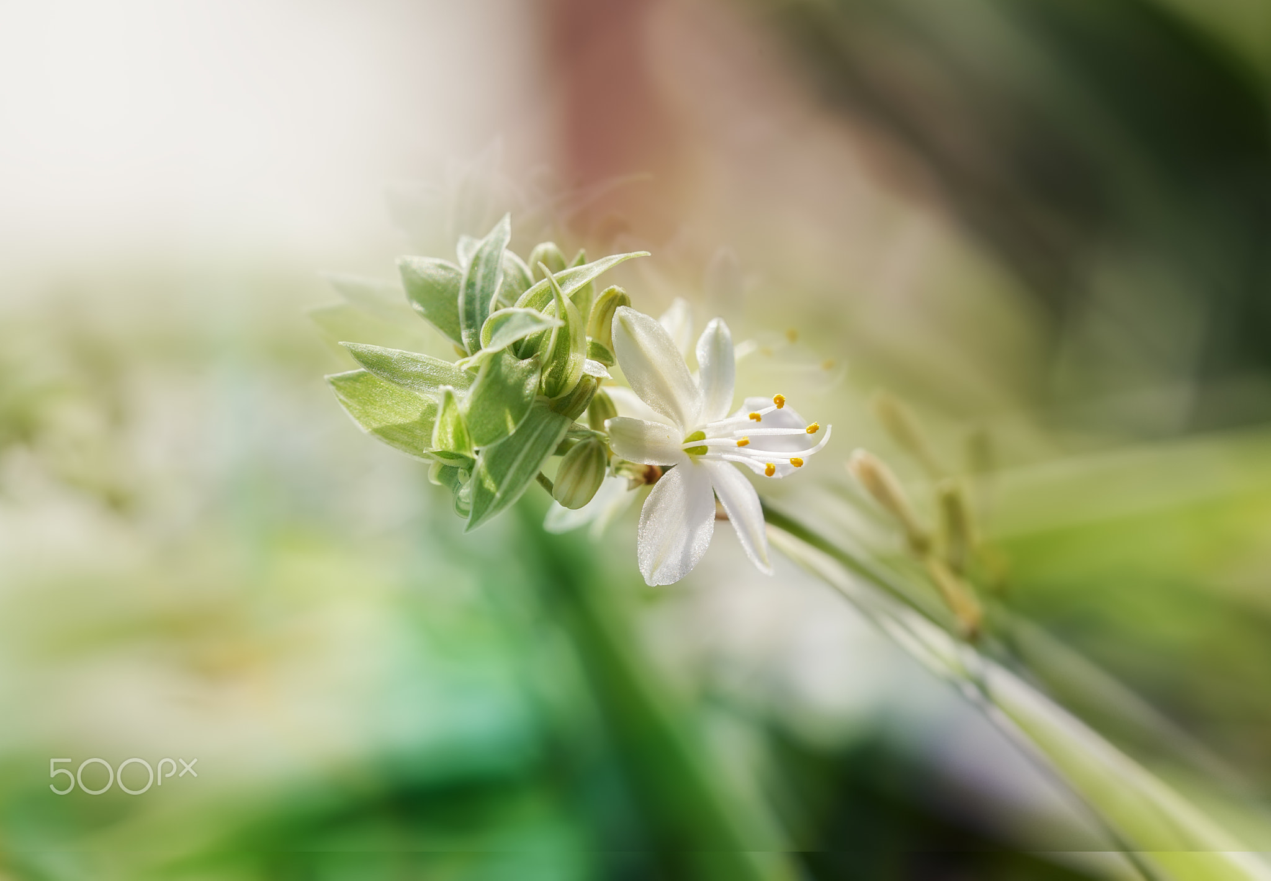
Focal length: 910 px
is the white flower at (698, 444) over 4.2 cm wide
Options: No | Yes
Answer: No
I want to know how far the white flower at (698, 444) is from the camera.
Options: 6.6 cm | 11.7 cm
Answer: 6.6 cm
